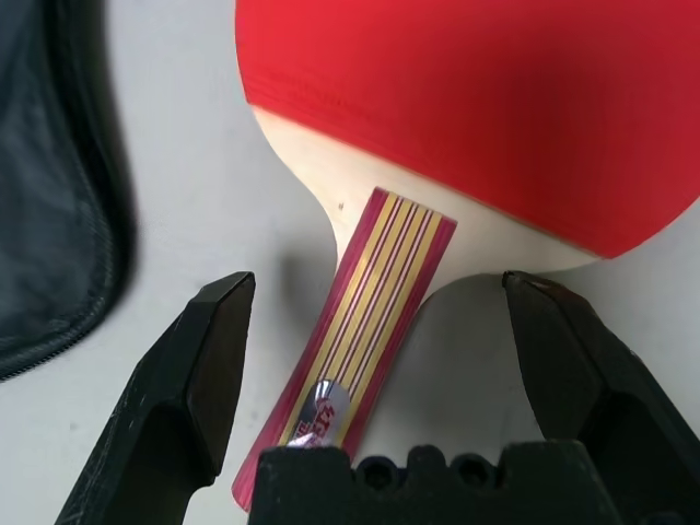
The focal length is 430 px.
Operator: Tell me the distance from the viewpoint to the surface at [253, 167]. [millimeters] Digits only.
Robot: 132
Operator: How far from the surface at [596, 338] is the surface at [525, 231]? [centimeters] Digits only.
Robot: 3.7
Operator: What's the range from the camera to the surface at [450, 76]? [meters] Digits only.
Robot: 0.107
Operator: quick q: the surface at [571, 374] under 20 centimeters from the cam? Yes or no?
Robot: Yes
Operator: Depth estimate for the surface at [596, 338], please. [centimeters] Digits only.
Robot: 8.4
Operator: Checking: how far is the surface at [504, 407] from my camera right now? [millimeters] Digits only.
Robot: 124
